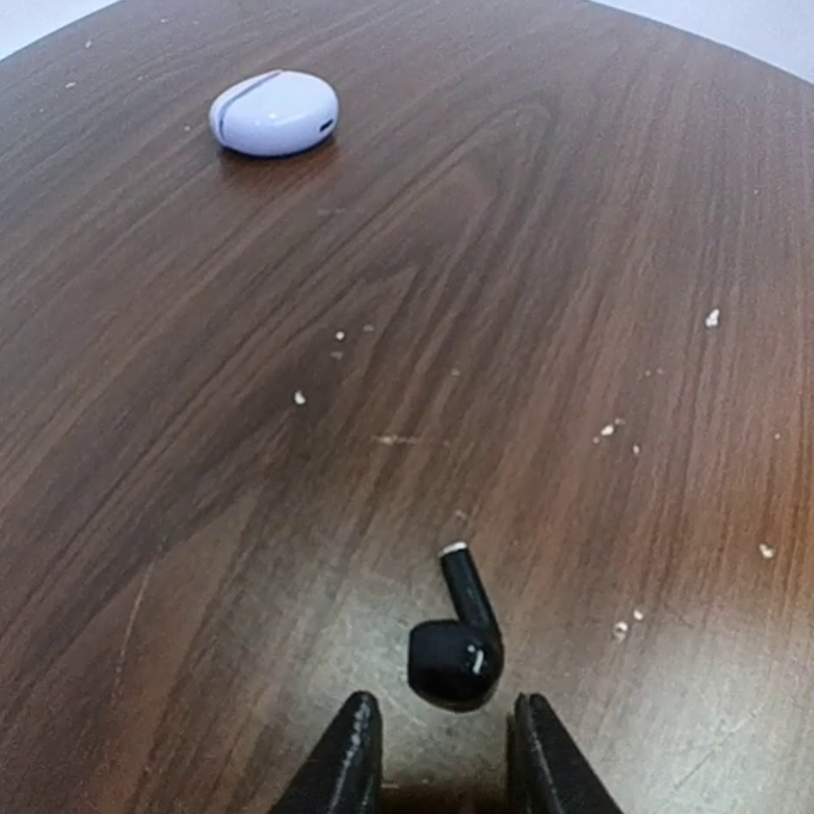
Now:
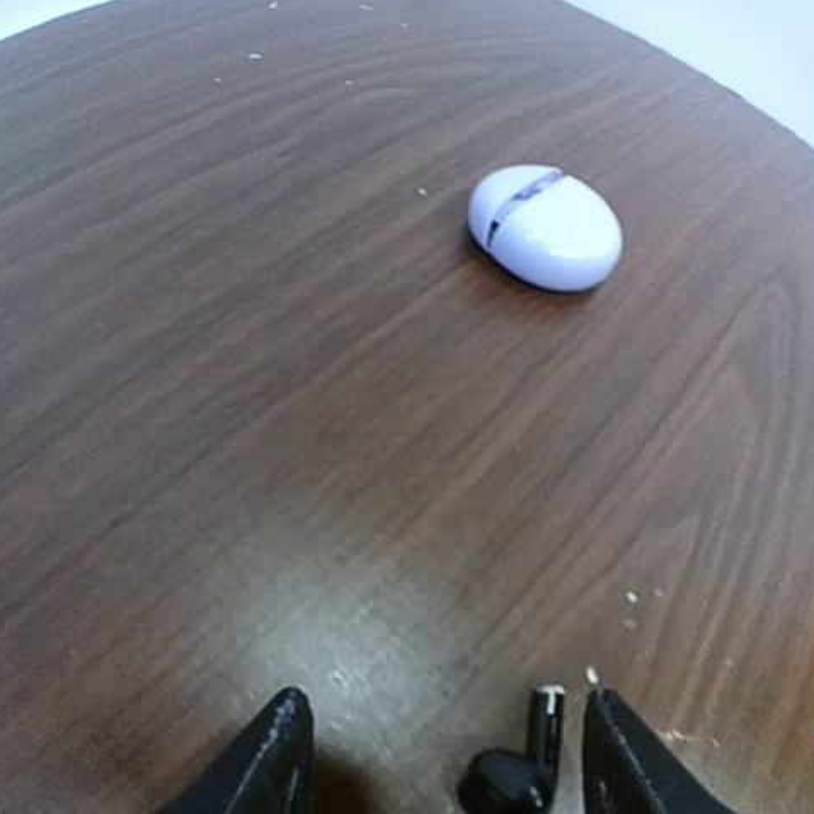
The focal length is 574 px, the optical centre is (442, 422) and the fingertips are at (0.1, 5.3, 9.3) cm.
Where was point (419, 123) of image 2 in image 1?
[192, 86]
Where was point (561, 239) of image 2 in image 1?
[276, 111]
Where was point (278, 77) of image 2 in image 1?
[86, 93]
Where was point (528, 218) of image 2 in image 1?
[244, 107]
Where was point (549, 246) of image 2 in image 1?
[267, 120]
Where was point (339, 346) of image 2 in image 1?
[110, 241]
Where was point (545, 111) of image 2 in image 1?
[305, 45]
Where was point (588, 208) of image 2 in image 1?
[300, 83]
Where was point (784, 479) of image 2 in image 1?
[522, 230]
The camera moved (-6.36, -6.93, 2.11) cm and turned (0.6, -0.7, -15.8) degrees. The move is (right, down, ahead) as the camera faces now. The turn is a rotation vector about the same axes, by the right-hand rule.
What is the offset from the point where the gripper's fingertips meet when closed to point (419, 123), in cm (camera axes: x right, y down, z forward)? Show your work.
In image 1: (192, 86)
Lens distortion: too large to triangulate
Depth by eye ≈ 22.1 cm
Right of the camera ≈ -0.9 cm
Down from the camera ≈ -12.7 cm
From the fingertips = (right, down, depth) − fingertips = (-0.9, -12.7, 22.1) − (0.1, 5.3, 9.3) = (-1.0, -18.0, 12.8) cm
Between the fingers? no
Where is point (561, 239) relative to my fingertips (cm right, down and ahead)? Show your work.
In image 1: (276, 111)
Lens distortion: too large to triangulate
Depth by eye ≈ 16.6 cm
Right of the camera ≈ 3.6 cm
Down from the camera ≈ -5.6 cm
From the fingertips = (right, down, depth) − fingertips = (3.6, -5.6, 16.6) − (0.1, 5.3, 9.3) = (3.5, -10.9, 7.3) cm
Between the fingers? no
